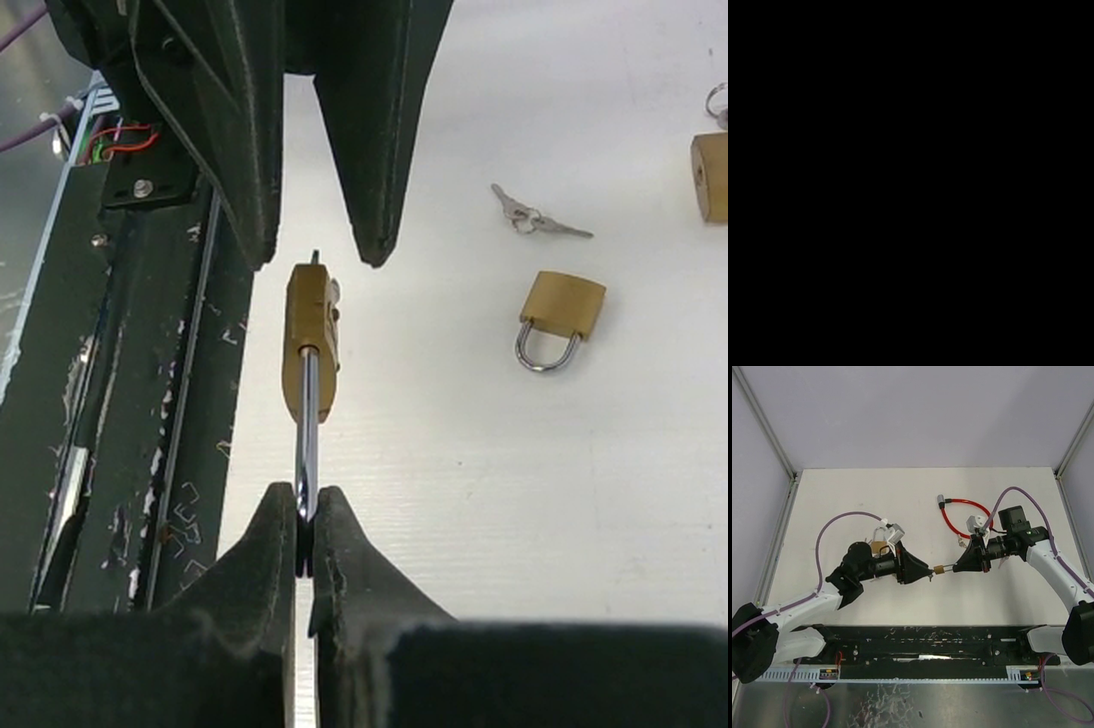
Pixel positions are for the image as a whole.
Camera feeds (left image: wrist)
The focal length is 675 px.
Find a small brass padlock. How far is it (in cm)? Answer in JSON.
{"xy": [561, 309], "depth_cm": 35.4}
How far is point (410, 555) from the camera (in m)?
0.333
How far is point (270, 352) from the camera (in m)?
0.405
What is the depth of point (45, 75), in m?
0.592
